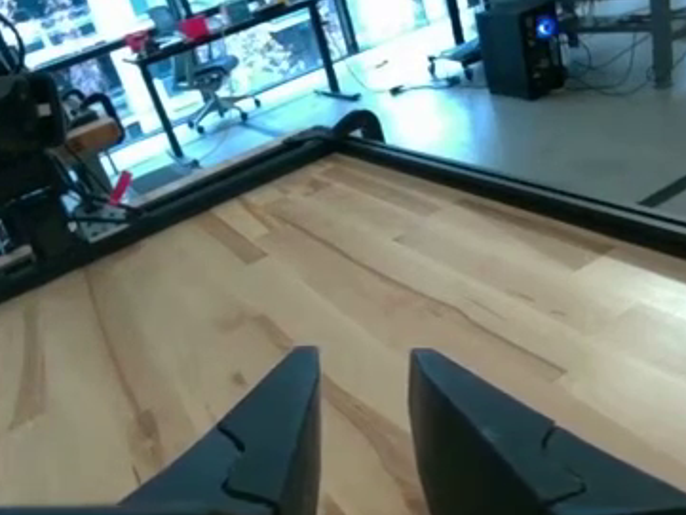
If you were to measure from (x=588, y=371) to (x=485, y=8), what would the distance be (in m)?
3.66

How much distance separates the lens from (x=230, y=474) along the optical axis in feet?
0.20

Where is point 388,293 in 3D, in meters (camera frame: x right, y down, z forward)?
(0.034, 0.028, 0.478)

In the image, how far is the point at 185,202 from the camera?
2.529 feet

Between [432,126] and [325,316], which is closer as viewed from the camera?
[325,316]

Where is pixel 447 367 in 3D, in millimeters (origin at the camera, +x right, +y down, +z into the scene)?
(16, 17, 98)

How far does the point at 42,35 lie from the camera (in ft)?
12.68

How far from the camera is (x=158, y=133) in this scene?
4.24 metres

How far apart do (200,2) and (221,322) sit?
4.10 meters

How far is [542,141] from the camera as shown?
3012 millimetres

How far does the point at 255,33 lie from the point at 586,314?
4.23 m

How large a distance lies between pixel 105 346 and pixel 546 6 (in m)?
3.57

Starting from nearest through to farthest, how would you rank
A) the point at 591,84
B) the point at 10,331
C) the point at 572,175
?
the point at 10,331
the point at 572,175
the point at 591,84

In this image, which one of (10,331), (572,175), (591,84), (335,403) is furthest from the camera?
(591,84)

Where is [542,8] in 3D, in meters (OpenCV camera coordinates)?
(1.101, -1.377, 3.491)

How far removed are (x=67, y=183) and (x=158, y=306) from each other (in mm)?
224

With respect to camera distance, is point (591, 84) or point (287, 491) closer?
point (287, 491)

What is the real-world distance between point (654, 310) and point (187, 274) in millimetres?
418

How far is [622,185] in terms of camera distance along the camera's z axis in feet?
7.90

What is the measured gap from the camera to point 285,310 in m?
0.50

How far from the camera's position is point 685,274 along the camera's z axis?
40.0 cm

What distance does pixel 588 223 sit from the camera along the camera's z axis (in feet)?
1.59

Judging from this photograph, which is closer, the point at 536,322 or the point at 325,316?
the point at 536,322
